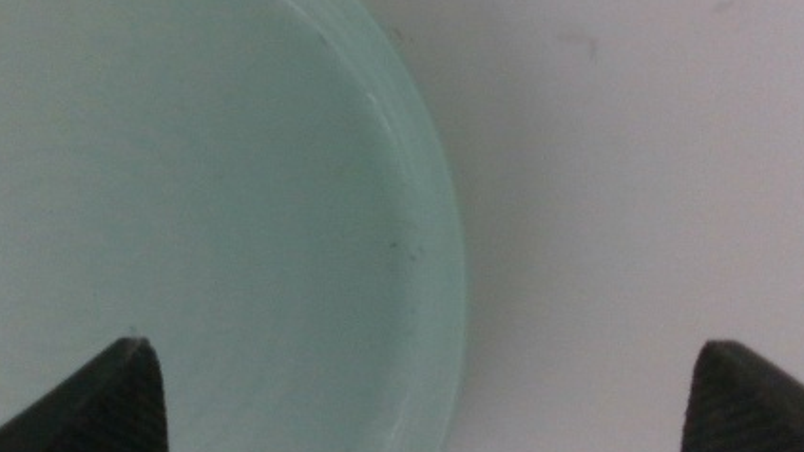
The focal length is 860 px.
### Question for the scene: gripper goes 0.06 metres ahead in its facing direction — is the green bowl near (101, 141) still beyond it? Write 1 for yes and 0 for no.
1

### In image space from the wrist cam, does the gripper go up or down toward the green bowl? Use a full sentence.
In the camera picture, the jaws need to travel toward the green bowl by going up.

### How big is the sideways gap from the hand to the green bowl, and which way? Use a full sentence.
Relative to the jaws, the side-to-side position of the green bowl is 0.070 metres to the left.

